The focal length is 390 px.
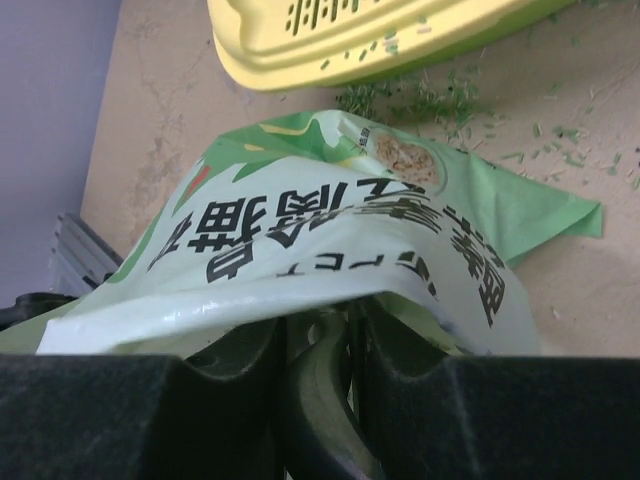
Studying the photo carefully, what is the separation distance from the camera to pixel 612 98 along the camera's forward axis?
0.207 m

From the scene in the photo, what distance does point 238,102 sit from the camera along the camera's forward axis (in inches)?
15.34

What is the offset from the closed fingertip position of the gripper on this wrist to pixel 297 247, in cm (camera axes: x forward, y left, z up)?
(-4.2, 0.7, 1.5)

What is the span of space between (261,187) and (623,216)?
188 mm

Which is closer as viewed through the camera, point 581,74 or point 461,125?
point 581,74

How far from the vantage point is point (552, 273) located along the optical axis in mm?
224

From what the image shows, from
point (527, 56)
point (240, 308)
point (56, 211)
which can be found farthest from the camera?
point (56, 211)

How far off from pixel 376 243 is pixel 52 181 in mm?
670

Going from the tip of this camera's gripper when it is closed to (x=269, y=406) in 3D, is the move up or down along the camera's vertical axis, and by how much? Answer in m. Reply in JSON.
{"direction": "down", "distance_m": 0.017}

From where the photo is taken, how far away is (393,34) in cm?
19.2

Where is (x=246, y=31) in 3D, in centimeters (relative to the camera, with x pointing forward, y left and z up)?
(23.4, 4.8, 12.8)

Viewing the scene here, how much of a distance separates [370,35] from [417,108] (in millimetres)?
88

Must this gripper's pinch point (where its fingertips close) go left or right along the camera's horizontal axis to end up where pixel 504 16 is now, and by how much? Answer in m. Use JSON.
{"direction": "right", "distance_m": 0.079}

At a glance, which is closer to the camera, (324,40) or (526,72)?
(324,40)

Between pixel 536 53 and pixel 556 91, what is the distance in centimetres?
2.7

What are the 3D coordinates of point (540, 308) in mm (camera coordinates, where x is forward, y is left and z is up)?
(227, -125, -37)

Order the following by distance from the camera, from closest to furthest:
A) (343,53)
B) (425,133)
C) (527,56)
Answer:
(343,53), (527,56), (425,133)

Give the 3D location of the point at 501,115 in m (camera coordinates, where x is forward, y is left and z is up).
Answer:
(0.241, -0.108, 0.080)

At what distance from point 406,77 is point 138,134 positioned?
382 mm

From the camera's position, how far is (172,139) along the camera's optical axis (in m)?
0.462

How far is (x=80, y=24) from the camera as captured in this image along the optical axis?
1.803ft

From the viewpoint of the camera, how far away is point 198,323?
0.092 meters

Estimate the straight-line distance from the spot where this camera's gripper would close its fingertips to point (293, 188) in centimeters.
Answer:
4.0

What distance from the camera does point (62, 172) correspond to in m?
0.608

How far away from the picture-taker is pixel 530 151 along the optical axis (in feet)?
0.757

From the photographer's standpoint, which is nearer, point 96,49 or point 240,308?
point 240,308

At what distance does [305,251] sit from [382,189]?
1.93 inches
